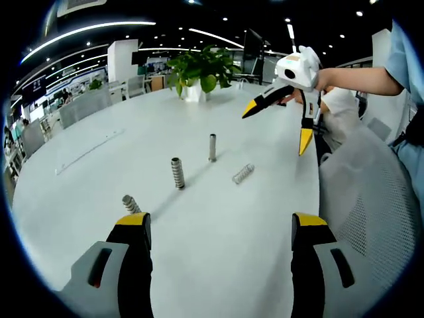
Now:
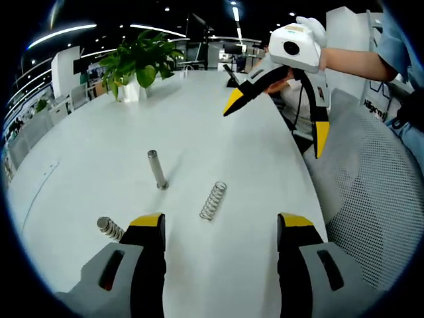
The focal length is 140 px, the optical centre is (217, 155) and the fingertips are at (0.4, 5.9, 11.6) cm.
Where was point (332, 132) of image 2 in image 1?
[343, 146]
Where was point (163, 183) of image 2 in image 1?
[213, 157]
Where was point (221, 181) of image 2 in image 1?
[251, 164]
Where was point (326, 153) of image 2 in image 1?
[335, 164]
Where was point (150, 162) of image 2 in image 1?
[210, 141]
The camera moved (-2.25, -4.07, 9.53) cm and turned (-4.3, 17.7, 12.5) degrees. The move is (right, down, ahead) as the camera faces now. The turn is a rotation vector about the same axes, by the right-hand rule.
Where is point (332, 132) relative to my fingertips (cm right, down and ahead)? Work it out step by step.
Match in image 1: (343, 146)
Lens distortion: too large to triangulate
Depth ≈ 19.4 cm
Right of the camera ≈ 21.3 cm
Down from the camera ≈ -4.1 cm
From the fingertips = (right, down, depth) - fingertips = (21.3, -4.1, 19.4) - (0.4, 5.9, 11.6) = (20.9, -10.0, 7.8) cm
Between the fingers? no
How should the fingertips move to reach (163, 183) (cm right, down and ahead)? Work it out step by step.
Match in image 1: (213, 157)
Lens distortion: small
Corrected for the turn = (213, 157) rotated by (4.3, -17.7, -12.5) degrees = (168, 152)
Parallax in y = 152 - 183 = -31 px
Pixels from centre = 152 - 155 = -3 px
Depth = (focal length · move down - pixels from centre · move ahead) / parallax = (140 · (-4.07) - (-3) · 9.53) / (-31) = (-569.8 - (-28.59)) / (-31) = -541.21 / (-31) = 17.5 cm
Right of the camera ≈ -7.2 cm
Down from the camera ≈ 3.8 cm
From the fingertips = (right, down, depth) - fingertips = (-7.2, 3.8, 17.5) - (0.4, 5.9, 11.6) = (-7.6, -2.1, 5.9) cm
Between the fingers? no
